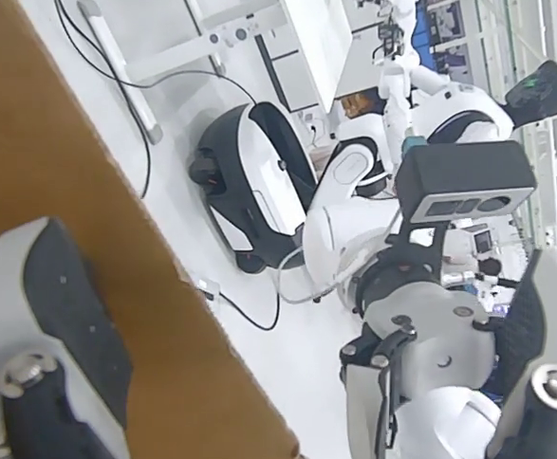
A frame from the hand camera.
The estimated depth of the spot at (178,164) from the camera is 1.76 meters.
Taking depth into account, the spot at (86,79) and the spot at (380,293) are 1.38 meters apart.
In camera coordinates, the spot at (376,398) has a depth of 0.21 meters.
From the viewpoint of this photo, the spot at (380,293) is 0.29 meters away.
